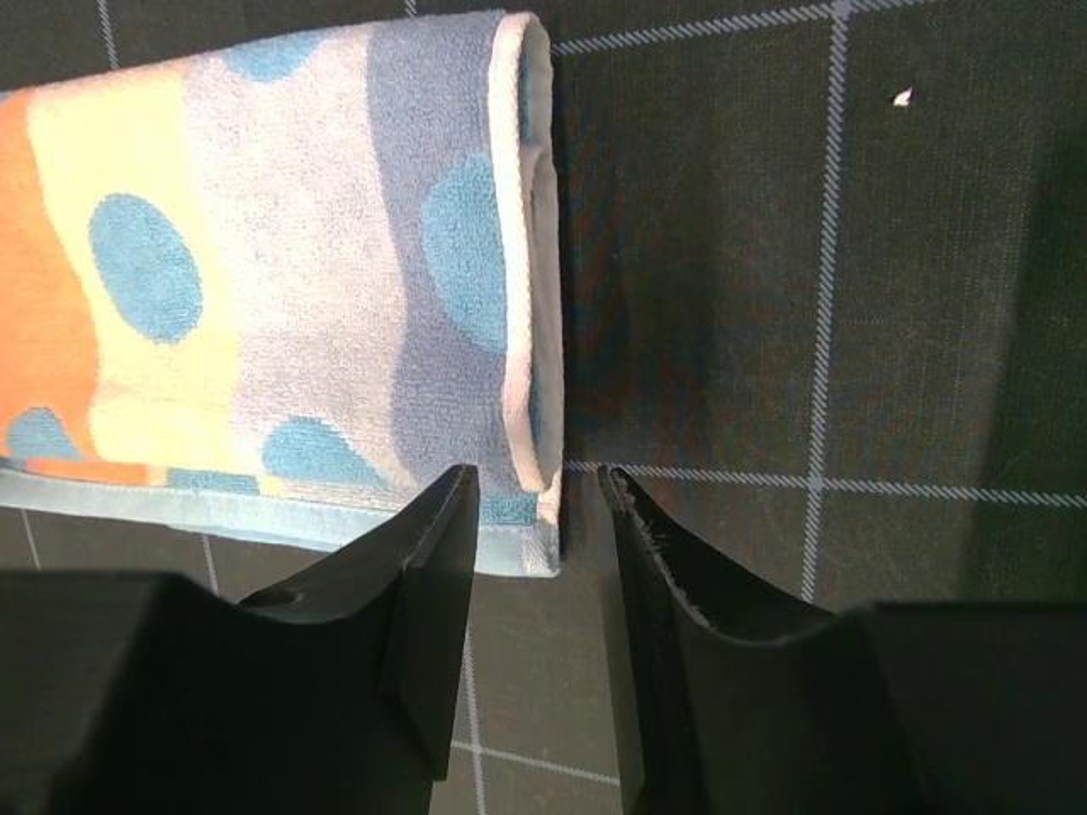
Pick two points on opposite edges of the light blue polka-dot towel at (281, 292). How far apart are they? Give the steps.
True span: about 15.3 cm
Endpoints: (281, 38), (281, 542)
Span in pixels = 542 - 38 = 504 px
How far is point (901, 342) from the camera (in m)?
0.152
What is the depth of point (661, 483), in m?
0.182
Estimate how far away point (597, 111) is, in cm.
16.3
